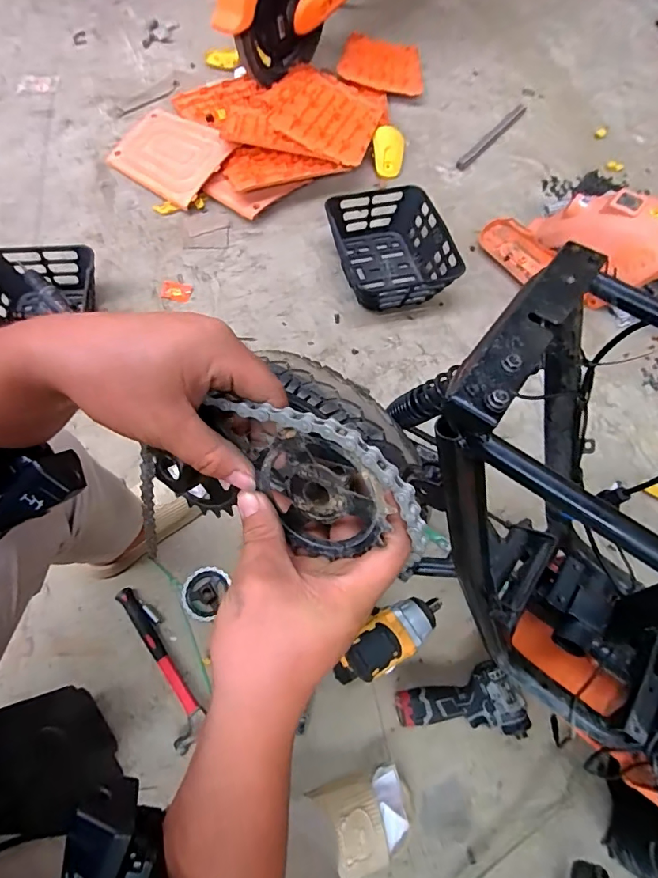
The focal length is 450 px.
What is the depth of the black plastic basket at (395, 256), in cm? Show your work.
Edge pixels: (382, 188), (416, 306)
Real size ≈ 30.1 cm
Size in the image = √((416 − 382)² + (306 − 188)²) = 123 px
Depth = focal length × real size / size in the image = 450 × 30.1 / 123 = 110.1 cm
